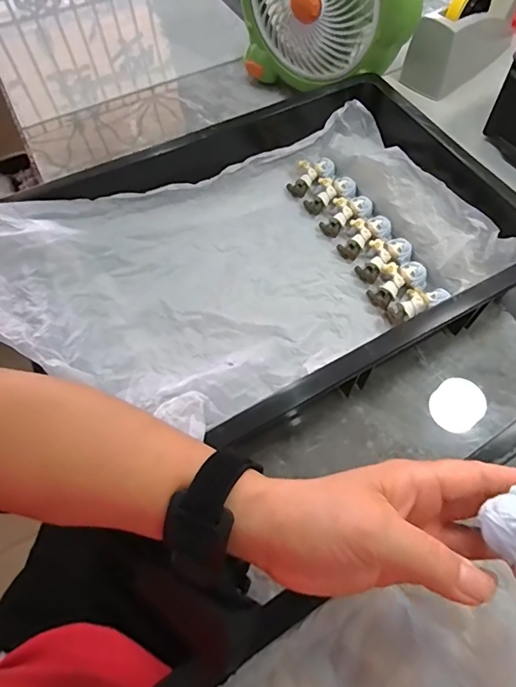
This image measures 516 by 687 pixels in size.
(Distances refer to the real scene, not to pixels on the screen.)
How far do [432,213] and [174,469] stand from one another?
0.350 metres

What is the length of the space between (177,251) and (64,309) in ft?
0.439

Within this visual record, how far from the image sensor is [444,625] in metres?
0.328

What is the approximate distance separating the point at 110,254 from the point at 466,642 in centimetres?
42.4

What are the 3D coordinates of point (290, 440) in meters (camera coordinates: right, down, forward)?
(0.029, 0.082, 0.414)

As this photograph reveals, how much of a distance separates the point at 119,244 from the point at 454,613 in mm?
419

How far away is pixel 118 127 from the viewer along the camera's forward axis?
64.7 cm

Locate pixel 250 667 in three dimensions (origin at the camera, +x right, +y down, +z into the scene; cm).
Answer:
(-0.4, 19.5, 31.3)

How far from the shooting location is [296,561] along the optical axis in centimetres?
24.0

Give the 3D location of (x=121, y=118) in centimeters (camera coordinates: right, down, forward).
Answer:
(-20.4, -33.6, 64.0)

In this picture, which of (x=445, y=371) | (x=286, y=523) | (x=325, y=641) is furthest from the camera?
(x=445, y=371)

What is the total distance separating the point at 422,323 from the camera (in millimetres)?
350

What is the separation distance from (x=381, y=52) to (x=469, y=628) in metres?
0.553

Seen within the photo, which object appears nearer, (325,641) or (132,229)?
(325,641)

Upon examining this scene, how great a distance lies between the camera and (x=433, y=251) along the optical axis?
441 millimetres

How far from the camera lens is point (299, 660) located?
0.322 m

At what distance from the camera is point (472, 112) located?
585mm

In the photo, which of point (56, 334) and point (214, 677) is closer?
point (214, 677)

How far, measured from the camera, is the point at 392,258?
1.498ft

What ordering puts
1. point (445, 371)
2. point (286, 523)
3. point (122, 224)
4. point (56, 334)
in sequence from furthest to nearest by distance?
1. point (122, 224)
2. point (445, 371)
3. point (56, 334)
4. point (286, 523)

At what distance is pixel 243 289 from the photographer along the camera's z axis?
453 mm

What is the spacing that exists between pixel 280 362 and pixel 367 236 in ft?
0.578

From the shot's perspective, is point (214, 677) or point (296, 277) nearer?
point (214, 677)
